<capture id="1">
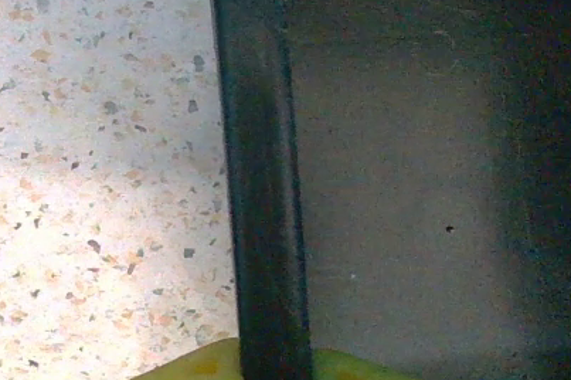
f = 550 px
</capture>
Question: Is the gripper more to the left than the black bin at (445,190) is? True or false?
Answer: true

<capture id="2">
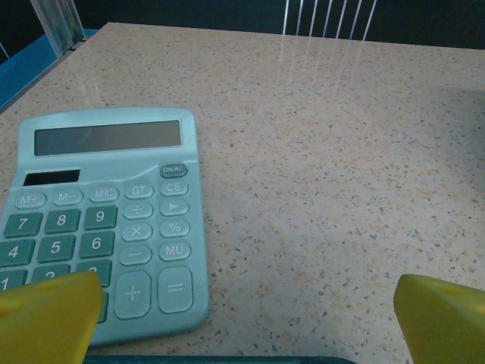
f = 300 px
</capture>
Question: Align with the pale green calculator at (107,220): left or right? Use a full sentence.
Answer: With the gripper as reference, the pale green calculator at (107,220) sits to the left.

